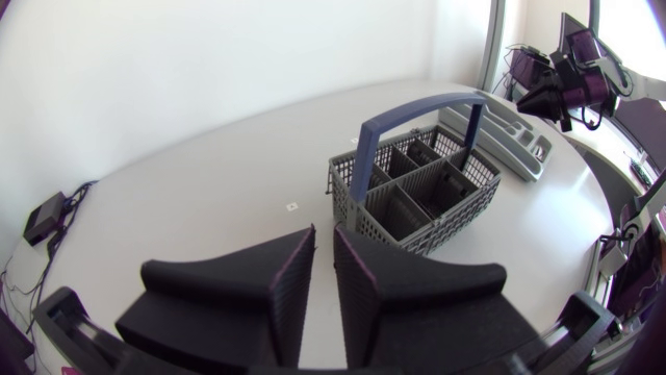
camera depth of the spot at (338, 201) ... 32.6 cm.
the spot at (316, 73) distance from viewpoint ... 70.6 cm.
the spot at (291, 163) vs the spot at (307, 66) nearer ... The spot at (291, 163).
the spot at (240, 126) camera distance ... 62.9 cm.
range the spot at (338, 201) to the spot at (307, 66) ... 50.9 cm.
measured depth of the spot at (135, 103) ... 46.6 cm.
